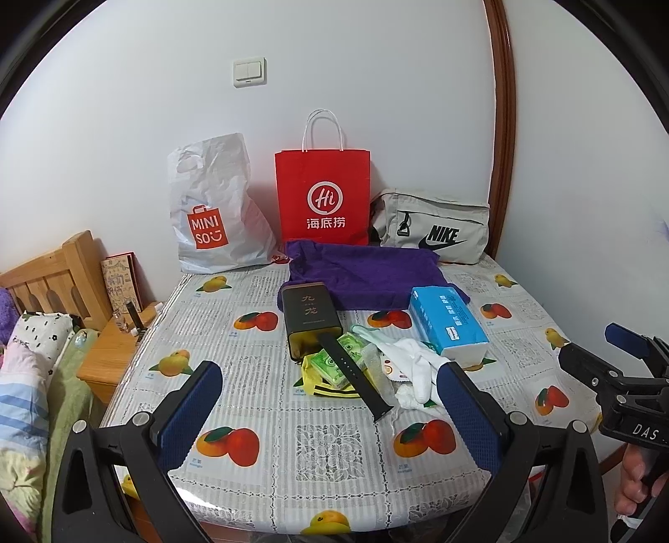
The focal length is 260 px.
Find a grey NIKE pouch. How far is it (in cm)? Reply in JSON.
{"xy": [435, 228], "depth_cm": 61.5}
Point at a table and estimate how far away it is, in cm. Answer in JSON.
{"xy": [318, 472], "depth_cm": 23.7}
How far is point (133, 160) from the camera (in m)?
0.539
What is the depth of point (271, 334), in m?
0.430
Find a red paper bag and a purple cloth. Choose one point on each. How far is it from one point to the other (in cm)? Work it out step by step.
Red paper bag: at (324, 196), depth ~ 59.2 cm
Purple cloth: at (364, 274), depth ~ 58.6 cm
Gap in the image plane ~ 20.9 cm
Depth gap = 59.2 - 58.6 = 0.6 cm
Total distance = sqrt(gap in the image plane**2 + depth gap**2) = sqrt(20.9**2 + 0.6**2) = 20.9 cm
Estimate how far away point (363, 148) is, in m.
0.643
